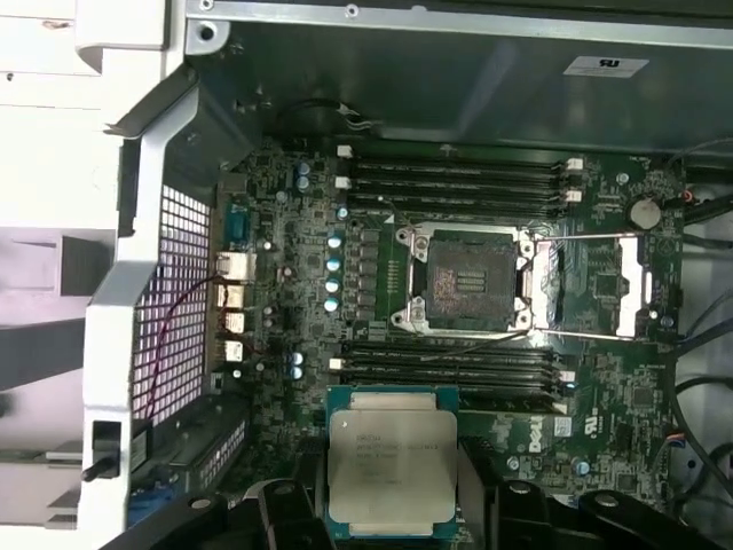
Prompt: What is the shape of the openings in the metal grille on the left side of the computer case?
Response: Small squares or rectangles

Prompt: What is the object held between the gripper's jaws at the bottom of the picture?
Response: It is a computer processor (CPU).

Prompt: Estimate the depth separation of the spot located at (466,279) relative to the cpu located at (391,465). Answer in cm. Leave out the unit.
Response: 15.7

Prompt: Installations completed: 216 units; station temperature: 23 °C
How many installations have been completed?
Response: 216 units

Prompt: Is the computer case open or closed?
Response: Open

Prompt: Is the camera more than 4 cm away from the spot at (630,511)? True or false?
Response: True

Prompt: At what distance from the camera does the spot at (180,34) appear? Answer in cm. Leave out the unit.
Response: 15.5

